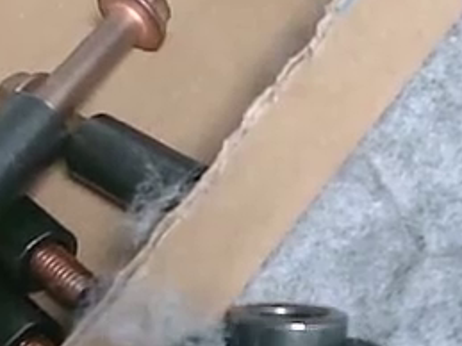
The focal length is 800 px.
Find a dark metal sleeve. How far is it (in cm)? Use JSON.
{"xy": [118, 161], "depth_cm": 19.4}
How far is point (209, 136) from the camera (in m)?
0.211
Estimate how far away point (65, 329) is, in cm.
19.5
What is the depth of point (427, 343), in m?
0.177
